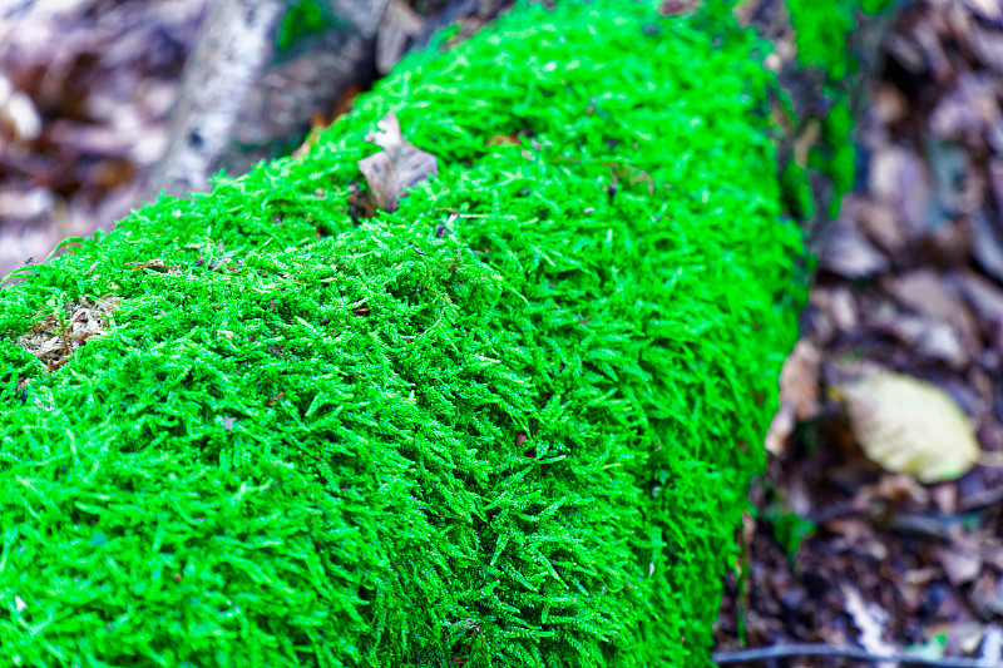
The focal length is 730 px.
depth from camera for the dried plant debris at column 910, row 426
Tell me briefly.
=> Roughly 36.5 cm.
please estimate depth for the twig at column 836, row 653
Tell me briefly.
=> Approximately 29.3 cm.
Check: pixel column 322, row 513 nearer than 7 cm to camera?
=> No
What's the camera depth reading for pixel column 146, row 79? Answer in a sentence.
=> Pixel column 146, row 79 sits about 45.8 cm away.
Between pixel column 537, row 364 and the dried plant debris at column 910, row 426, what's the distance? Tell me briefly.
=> About 25.1 cm apart.
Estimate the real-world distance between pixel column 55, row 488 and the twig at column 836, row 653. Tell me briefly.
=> Around 28.2 cm, point to point.
